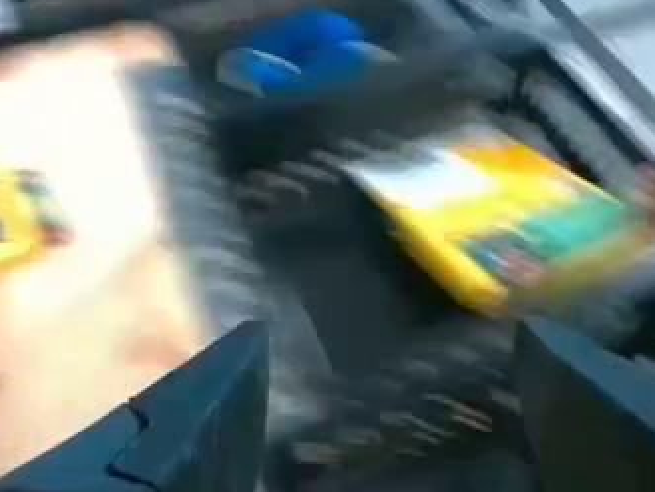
1. How far do you reckon the crayon box at (520,218) is from the spot at pixel (88,100)? In cm, please.
approximately 37.9 centimetres
2. What's the straight distance from the spot at pixel (50,283) over to the spot at pixel (383,12)? In cm, please.
approximately 33.8 centimetres
3. The spot at pixel (486,375) from the spot at pixel (644,299), distance? In cm, please.
approximately 6.2 centimetres
4. Let me know the depth of the crayon box at (520,218). In cm, please.
approximately 22.2 centimetres
5. As seen in the photo, which lies farther from the camera: the spot at pixel (486,375) or the spot at pixel (88,100)?
the spot at pixel (88,100)
6. Depth comparison between the spot at pixel (383,12) and the spot at pixel (50,283): which is farther?
the spot at pixel (383,12)
7. Based on this photo, what's the distance between the spot at pixel (474,98) and the spot at pixel (34,126)? In cm, please.
approximately 34.6 centimetres
8. If I'm looking through this camera, how far away is the spot at pixel (474,98)? In cm, please.
approximately 26.6 centimetres
